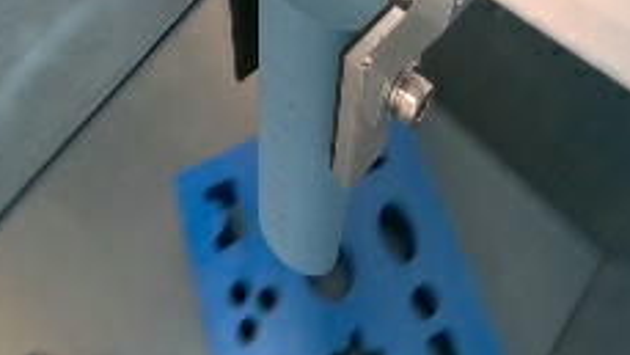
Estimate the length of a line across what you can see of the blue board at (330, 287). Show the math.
Physical size ~ 22.6 cm
Edge pixels: (209, 338), (452, 236)
Size in pixels = sqrt((452 - 209)**2 + (338 - 236)**2) = 264 px
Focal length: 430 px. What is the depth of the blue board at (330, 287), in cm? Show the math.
Distance = focal length * physical size / size in pixels = 430 * 22.6 / 264 = 36.8 cm
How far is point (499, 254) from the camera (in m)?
0.423
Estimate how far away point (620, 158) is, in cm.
35.7
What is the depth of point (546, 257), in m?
0.417
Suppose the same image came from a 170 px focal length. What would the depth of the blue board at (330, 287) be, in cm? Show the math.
Distance = focal length * physical size / size in pixels = 170 * 22.6 / 264 = 14.6 cm
